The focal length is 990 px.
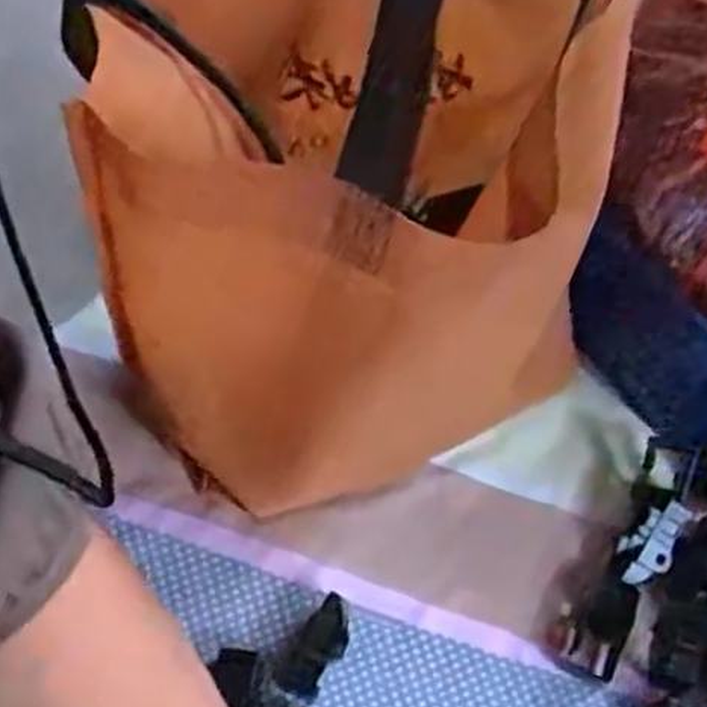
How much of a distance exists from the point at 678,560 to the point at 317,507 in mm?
181

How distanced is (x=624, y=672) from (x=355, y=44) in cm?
31.2

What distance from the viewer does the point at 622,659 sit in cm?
46.5

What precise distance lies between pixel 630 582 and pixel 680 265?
0.509ft

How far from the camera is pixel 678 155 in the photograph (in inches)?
18.42

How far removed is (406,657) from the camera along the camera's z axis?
0.465m

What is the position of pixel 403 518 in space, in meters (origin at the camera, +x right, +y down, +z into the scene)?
(0.026, 0.085, 0.497)

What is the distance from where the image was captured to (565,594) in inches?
18.87

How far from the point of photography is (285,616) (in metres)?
0.461

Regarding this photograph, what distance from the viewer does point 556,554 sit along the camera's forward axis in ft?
1.613

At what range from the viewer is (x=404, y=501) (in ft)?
1.636

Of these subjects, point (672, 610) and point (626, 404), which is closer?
point (672, 610)

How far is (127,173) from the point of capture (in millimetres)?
299

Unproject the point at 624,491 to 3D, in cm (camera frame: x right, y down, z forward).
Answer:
(14.2, 7.4, 51.7)

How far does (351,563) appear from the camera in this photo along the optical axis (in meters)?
0.487

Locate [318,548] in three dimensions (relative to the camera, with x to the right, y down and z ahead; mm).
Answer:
(-18, 100, 491)

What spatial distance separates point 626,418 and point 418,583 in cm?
15.5

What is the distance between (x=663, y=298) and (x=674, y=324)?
0.016 m

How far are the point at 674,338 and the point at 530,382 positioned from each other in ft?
0.254
